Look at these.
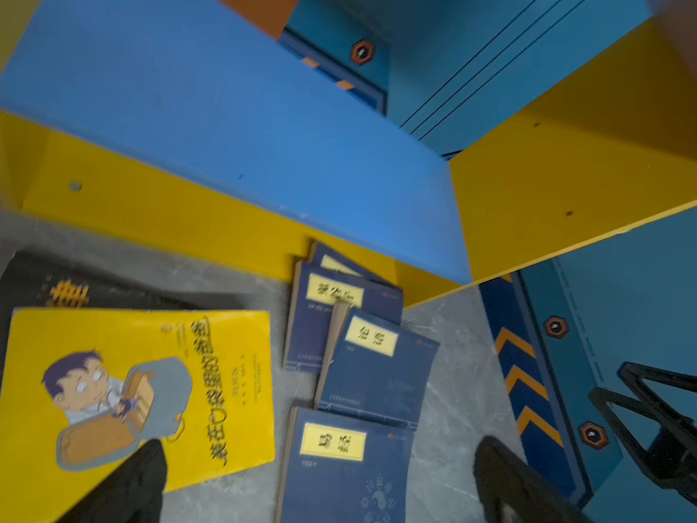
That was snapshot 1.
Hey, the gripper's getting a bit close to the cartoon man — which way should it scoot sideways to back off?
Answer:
Right.
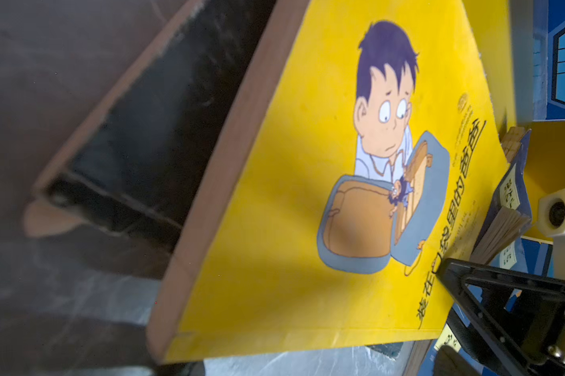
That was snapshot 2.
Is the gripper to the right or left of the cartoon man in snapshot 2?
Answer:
Left.
